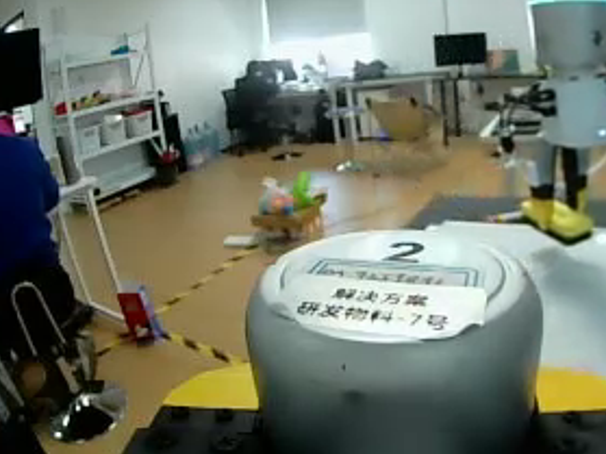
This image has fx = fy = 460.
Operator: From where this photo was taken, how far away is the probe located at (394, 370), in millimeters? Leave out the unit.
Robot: 62
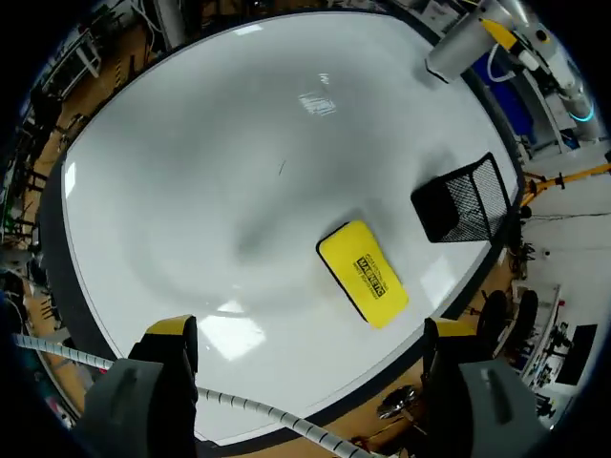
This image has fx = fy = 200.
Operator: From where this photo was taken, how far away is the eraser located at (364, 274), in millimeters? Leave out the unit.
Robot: 180
